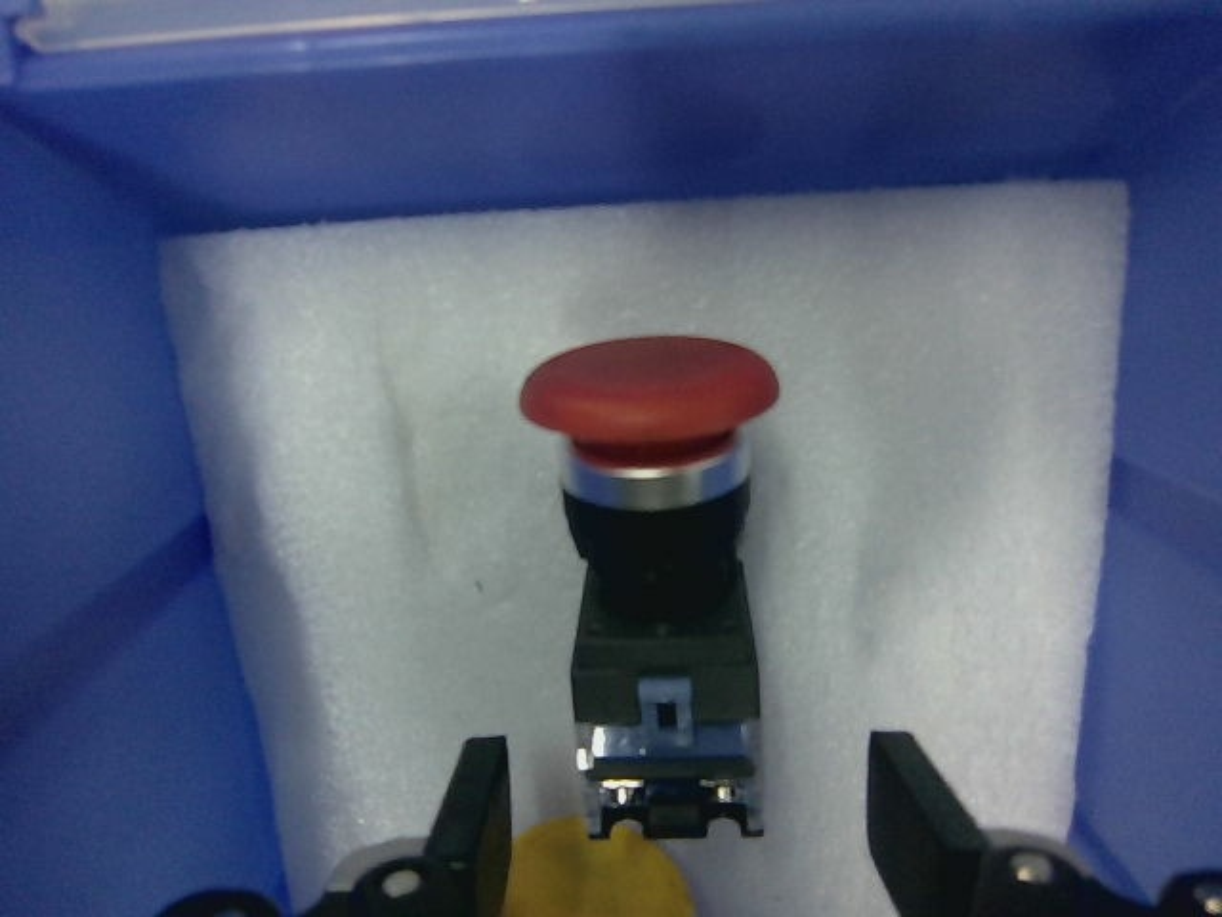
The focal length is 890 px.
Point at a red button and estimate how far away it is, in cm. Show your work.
Pixel: (634, 392)
Edge pixels: (522, 407), (777, 382)
Size in pixels = √((777 - 522)² + (407 - 382)²) = 256 px
Real size ≈ 3.8 cm
Distance from the camera = focal length × real size / size in pixels = 890 × 3.8 / 256 = 13.2 cm
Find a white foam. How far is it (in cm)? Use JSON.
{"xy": [936, 325], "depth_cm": 16.1}
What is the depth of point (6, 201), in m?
0.120
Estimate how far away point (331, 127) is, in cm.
12.8
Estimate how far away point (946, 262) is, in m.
0.158
